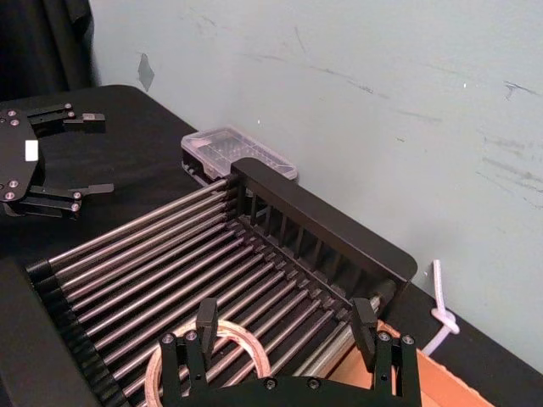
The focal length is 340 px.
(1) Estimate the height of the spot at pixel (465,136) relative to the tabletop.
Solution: 0.169 meters
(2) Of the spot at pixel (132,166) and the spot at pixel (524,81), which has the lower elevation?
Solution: the spot at pixel (132,166)
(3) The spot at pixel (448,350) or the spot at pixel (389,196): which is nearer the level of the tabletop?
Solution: the spot at pixel (448,350)
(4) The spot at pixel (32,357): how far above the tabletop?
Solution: 0.085 meters
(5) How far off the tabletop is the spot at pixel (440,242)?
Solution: 0.060 meters
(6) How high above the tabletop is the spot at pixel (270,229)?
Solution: 0.027 meters
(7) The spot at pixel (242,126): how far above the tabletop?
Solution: 0.054 meters
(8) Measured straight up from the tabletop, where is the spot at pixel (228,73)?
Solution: 0.123 meters
